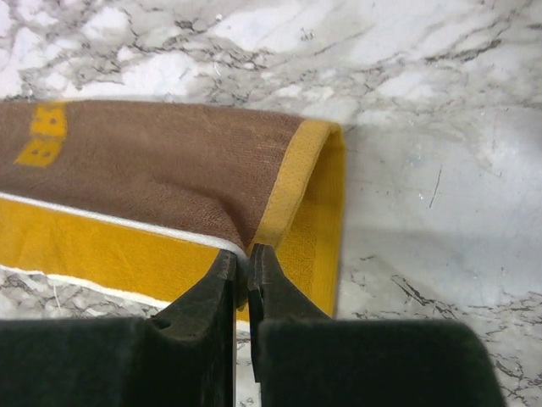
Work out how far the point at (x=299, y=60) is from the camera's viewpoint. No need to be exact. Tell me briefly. Roughly 8 inches from the viewpoint.
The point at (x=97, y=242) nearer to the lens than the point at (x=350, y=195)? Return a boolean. False
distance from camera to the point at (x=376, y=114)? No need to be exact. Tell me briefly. 7 inches, roughly.
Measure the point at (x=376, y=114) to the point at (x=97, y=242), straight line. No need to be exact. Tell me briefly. They're about 9 inches apart.
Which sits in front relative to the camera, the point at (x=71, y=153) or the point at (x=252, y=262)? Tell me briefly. Looks like the point at (x=252, y=262).
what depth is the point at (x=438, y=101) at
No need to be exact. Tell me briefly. Looks like 7 inches.
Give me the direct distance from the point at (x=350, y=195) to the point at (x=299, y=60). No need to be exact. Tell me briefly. Best guess: 3 inches.
